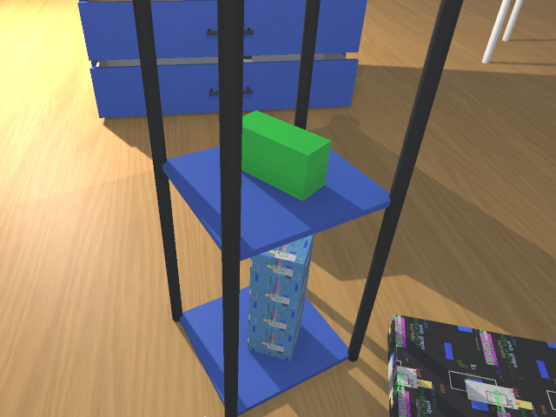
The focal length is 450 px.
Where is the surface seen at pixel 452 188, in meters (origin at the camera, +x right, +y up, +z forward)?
(0.436, 0.051, 1.159)

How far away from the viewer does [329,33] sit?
1.329 meters

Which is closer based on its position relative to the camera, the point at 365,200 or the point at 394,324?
the point at 365,200

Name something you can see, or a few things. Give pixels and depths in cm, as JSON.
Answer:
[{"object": "box", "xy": [278, 297], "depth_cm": 63.4}, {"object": "block", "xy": [284, 155], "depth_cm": 51.5}]

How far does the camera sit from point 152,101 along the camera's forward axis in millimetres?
521

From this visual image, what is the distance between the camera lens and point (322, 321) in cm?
78.6

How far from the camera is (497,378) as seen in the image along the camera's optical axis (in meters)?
0.667

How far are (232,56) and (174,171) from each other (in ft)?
0.905

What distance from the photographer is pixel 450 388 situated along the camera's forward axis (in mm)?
648

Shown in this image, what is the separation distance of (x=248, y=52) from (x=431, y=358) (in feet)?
3.203

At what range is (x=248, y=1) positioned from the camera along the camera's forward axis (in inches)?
48.19

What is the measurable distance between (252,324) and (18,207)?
2.152ft

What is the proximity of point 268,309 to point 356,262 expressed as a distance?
0.318 m

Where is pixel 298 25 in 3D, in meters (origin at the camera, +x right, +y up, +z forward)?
(0.058, 0.526, 1.295)

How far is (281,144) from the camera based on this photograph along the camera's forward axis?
51.0 centimetres

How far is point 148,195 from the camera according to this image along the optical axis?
1.053 m
